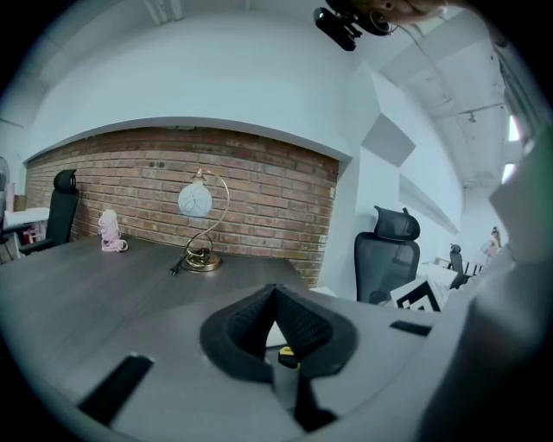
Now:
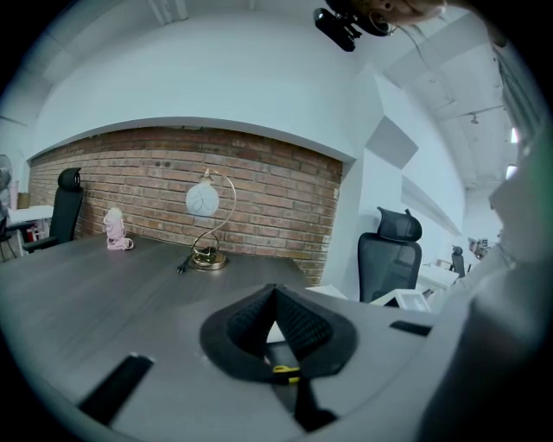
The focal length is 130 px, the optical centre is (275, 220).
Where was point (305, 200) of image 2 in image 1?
[301, 200]
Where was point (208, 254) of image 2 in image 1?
[202, 255]
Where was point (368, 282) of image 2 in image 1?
[365, 282]
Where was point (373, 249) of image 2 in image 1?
[370, 249]
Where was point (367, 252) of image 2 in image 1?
[364, 252]
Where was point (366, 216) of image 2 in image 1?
[363, 215]
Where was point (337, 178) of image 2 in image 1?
[333, 177]
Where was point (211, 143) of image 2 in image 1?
[205, 143]
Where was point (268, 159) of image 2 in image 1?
[262, 158]
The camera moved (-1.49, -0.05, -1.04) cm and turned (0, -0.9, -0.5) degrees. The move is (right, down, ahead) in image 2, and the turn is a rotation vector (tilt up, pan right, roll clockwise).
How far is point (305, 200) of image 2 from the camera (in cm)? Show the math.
Same point in image 1: (301, 200)
Lens distortion: small
Without the rotation = (301, 200) rotated by (0, 0.9, 0.5) degrees = (303, 200)
Parallax in x = 303 - 305 = -2 px, too small to triangulate
Depth: about 76.1 cm
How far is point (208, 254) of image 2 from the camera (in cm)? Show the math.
Same point in image 1: (202, 255)
Lens distortion: too large to triangulate
Depth: about 52.4 cm
